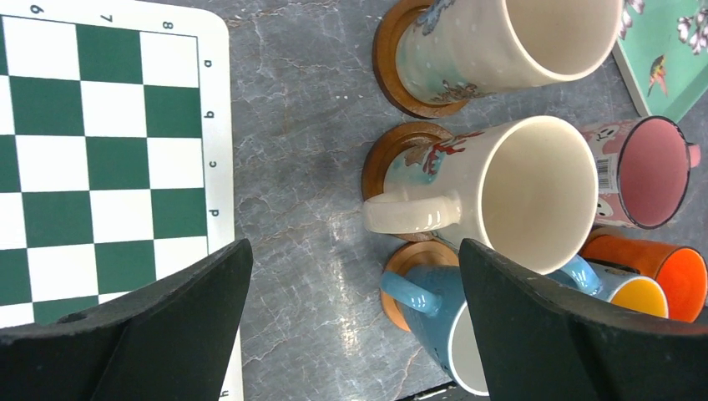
> Relative to the point where the closed fingertips meet, find the position of the cup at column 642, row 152 along the camera axes x forward, y right, z down. Give the answer in centimetres.
12.0, 21.5, -5.6
